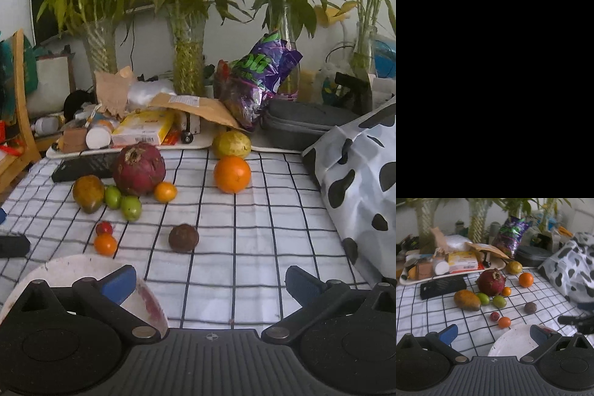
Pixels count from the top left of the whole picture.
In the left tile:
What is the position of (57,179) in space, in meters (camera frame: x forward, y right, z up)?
(0.382, -0.274, 0.040)

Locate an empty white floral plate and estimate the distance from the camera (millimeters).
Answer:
(71, 269), 213 millimeters

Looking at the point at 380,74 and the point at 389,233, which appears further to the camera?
the point at 380,74

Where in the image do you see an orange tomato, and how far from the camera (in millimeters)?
(105, 243), 247 millimeters

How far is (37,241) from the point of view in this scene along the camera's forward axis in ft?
0.909

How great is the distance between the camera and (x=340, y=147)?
28.5 centimetres

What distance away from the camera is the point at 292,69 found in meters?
0.398

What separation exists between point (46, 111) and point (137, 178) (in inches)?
34.95

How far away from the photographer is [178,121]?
0.467m

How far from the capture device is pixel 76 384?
0.102 ft

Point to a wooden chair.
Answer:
(21, 101)

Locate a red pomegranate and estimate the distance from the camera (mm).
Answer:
(140, 172), 292 mm

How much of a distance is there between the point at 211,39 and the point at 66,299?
1.049 m

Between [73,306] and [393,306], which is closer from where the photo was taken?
[393,306]

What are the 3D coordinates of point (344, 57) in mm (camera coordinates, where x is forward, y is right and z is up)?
(716, 633, 641)

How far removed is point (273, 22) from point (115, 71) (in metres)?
0.416

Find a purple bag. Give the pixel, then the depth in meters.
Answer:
(257, 79), 0.386 meters

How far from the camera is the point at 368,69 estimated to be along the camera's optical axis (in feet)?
1.290

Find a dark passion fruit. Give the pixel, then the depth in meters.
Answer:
(183, 237), 0.245 meters

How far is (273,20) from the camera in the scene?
0.392m

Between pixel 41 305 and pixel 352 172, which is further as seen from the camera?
pixel 352 172

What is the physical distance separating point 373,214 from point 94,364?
30.4cm

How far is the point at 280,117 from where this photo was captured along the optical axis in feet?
1.162
